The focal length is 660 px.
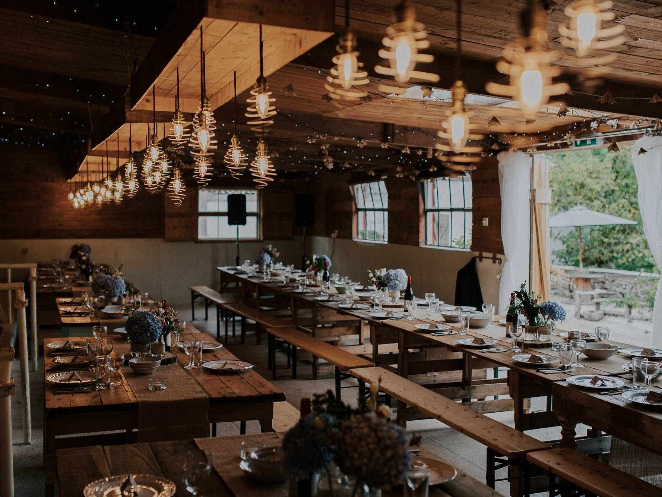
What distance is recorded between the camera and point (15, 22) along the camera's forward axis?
222 inches

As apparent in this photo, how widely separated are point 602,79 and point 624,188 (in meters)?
13.0

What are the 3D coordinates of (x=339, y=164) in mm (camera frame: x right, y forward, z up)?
(182, 13460, 1707)

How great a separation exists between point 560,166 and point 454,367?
1405 centimetres

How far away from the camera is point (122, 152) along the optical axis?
8034 mm

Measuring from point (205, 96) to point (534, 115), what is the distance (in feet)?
5.97

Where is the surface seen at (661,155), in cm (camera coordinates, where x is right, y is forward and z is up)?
(336, 670, 94)

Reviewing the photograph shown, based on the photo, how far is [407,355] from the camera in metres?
5.81

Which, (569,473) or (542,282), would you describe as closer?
(569,473)

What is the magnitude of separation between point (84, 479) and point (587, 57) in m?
4.20

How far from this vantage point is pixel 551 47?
15.1 ft

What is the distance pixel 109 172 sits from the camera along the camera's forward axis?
9260mm

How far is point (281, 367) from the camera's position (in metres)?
8.07

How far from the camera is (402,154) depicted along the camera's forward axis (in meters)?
11.1

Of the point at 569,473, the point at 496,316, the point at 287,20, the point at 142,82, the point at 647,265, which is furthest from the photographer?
the point at 647,265

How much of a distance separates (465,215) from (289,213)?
6.36 metres

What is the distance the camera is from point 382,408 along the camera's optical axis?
5.84 ft

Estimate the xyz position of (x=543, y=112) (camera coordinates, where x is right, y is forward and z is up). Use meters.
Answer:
(2.27, 7.06, 1.45)

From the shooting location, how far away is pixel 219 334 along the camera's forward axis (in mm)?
10172

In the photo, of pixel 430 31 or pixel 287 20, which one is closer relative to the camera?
pixel 287 20

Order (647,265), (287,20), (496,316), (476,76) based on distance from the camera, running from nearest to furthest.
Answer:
(287,20) < (476,76) < (496,316) < (647,265)

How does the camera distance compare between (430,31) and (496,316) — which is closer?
(430,31)

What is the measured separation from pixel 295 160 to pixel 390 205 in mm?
2076
